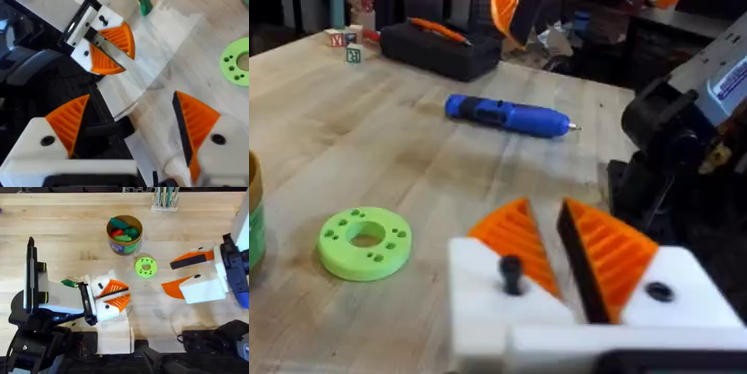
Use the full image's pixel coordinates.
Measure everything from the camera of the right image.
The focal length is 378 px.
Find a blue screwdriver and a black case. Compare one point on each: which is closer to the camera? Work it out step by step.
Blue screwdriver: at (505, 114), depth ≈ 61.6 cm
Black case: at (437, 47), depth ≈ 77.2 cm
Depths: 61.6 < 77.2
Closer: blue screwdriver
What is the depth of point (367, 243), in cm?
37.9
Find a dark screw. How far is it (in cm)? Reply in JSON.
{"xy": [512, 272], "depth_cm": 10.7}
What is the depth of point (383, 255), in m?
0.350
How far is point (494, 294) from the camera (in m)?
0.106
